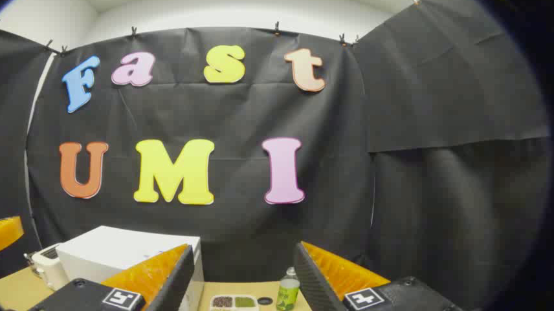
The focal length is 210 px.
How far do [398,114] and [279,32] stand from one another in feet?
2.633

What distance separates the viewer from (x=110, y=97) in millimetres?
726

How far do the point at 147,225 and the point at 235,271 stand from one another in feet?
1.591

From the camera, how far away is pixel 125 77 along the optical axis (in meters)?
0.757

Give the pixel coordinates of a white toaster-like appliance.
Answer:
(46, 265)

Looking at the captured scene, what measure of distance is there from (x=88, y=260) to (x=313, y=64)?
4.259 feet

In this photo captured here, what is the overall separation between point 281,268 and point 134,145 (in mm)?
953

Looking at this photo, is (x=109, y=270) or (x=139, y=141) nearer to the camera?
(x=109, y=270)

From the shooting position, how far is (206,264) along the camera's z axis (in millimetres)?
793

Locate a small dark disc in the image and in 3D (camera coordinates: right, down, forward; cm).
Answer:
(265, 300), at (-1.2, 58.1, 56.1)

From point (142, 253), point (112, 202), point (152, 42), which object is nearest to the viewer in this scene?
point (142, 253)

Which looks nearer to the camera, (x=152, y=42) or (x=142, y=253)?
(x=142, y=253)

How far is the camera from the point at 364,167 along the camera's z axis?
3.134ft

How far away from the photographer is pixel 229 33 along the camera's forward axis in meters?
0.930

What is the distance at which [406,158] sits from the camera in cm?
74.9

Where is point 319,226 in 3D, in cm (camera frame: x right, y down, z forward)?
(20.9, 36.9, 90.1)

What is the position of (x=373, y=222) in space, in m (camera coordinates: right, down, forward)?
(0.501, 0.361, 0.908)

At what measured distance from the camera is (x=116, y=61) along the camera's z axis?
28.94 inches

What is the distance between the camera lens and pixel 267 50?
0.971m

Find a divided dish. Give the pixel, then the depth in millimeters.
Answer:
(235, 307), 497 millimeters
